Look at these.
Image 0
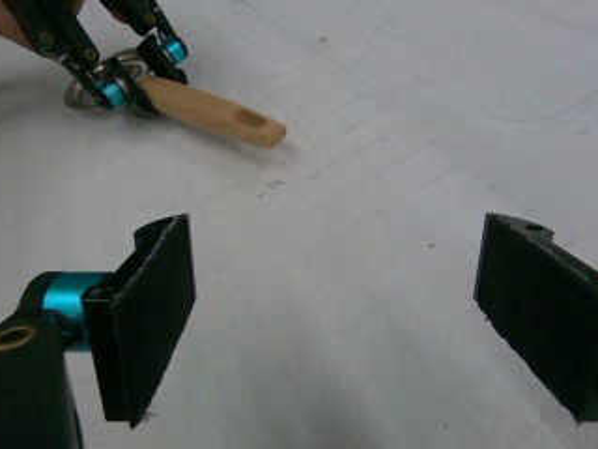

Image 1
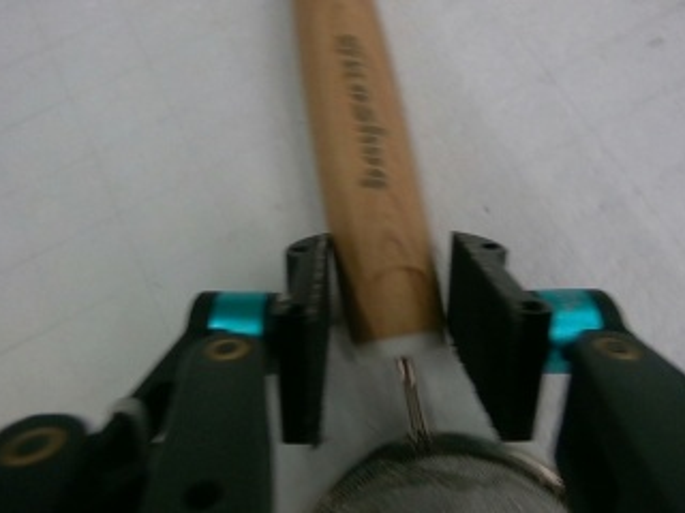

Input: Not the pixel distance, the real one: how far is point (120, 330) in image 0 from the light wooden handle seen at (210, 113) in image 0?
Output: ~7.1 inches.
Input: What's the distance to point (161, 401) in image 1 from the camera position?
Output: ~2.5 inches.
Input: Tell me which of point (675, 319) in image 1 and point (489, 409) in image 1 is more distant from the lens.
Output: Point (675, 319) in image 1.
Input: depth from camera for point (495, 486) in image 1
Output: ~3.9 inches.
